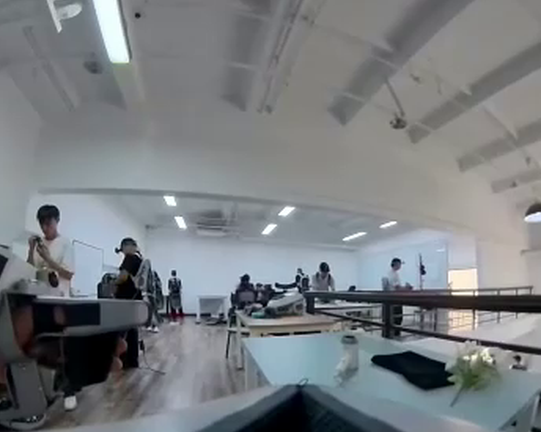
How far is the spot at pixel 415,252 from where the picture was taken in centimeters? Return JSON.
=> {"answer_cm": 469}
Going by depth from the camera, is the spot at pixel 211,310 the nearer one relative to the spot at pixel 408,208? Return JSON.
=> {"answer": false}
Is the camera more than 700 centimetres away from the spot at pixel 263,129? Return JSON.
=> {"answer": false}
